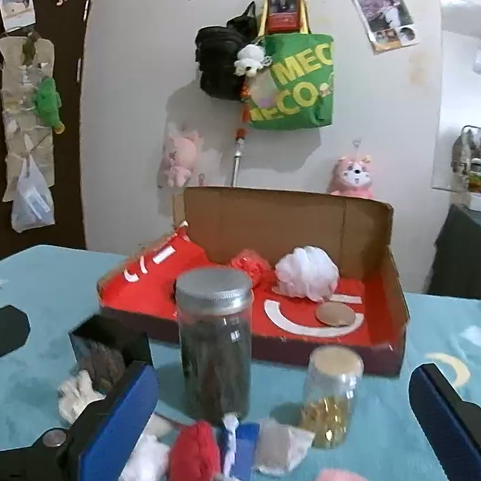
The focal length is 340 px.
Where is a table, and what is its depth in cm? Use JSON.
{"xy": [462, 307], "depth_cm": 50.4}
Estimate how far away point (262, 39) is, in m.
1.065
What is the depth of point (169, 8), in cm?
120.6
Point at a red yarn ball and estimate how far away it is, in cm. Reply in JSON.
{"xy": [196, 463], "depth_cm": 19.6}
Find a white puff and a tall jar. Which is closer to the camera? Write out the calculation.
White puff: pixel (307, 266), depth ≈ 47.9 cm
Tall jar: pixel (216, 346), depth ≈ 24.0 cm
Comparison: 24.0 < 47.9
Closer to the camera: tall jar
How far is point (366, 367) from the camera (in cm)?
33.8
